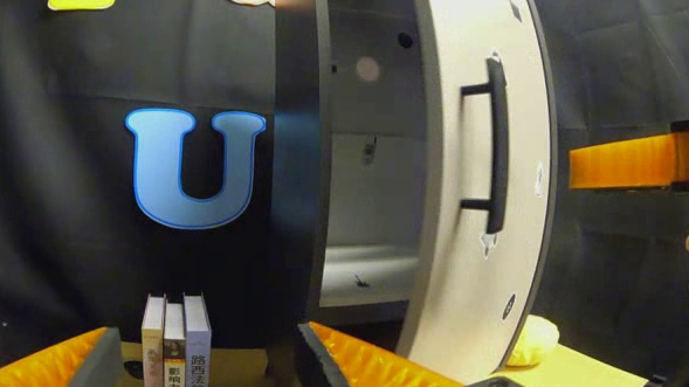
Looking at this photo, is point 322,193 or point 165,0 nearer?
point 322,193

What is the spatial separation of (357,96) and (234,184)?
13.70 inches

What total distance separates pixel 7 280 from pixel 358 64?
985 millimetres

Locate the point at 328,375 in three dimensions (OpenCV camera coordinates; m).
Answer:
(0.000, 0.070, 0.114)

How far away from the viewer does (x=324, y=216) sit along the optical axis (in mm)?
418

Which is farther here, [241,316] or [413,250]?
[241,316]

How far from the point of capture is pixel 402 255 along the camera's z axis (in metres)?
0.687

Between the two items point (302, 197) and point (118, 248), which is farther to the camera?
point (118, 248)

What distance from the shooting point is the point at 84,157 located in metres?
0.670

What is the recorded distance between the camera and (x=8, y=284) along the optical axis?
23.49 inches

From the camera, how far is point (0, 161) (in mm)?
570

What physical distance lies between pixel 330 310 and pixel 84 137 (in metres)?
0.669

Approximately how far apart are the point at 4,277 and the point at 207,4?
94.9 centimetres

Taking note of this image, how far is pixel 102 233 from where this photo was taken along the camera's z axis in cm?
70.0

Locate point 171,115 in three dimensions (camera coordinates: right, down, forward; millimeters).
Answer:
(-375, -196, 738)

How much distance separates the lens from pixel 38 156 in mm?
611

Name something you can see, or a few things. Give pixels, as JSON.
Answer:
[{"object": "pale cabinet door", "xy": [453, 197]}]

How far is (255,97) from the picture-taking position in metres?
0.828
